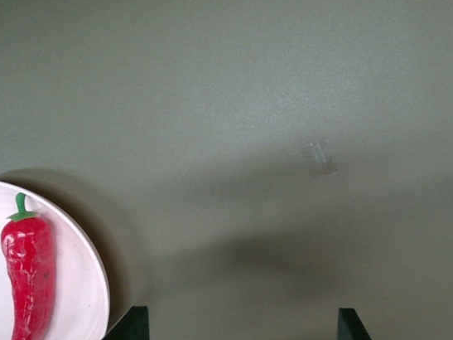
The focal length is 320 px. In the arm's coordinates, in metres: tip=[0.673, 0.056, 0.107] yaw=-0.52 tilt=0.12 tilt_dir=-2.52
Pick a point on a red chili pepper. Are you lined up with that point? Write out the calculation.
Red chili pepper: at (27, 247)
Going straight down, the gripper lands at: (259, 238)
Error right in the image: about -0.182 m
Error up in the image: about 0.006 m (as if seen from straight overhead; perspective puts the point's pixel below the landing spot)
Image right, in the arm's axes = (cos(yaw), sin(yaw)) = (cos(-0.52), sin(-0.52)) = (0.868, -0.497)
Image up, in the arm's axes = (-sin(yaw), cos(yaw)) = (0.497, 0.868)
Move = error right * image right + error up * image up = -0.182 * (0.868, -0.497) + 0.006 * (0.497, 0.868) = (-0.155, 0.096) m
Target = tip + move = (0.673, 0.056) + (-0.155, 0.096) = (0.518, 0.152) m
Distance to move = sqrt((-0.155)^2 + 0.096^2) = 0.182 m
Lined up (within 0.02 m)? 0.182 >= 0.02, so no
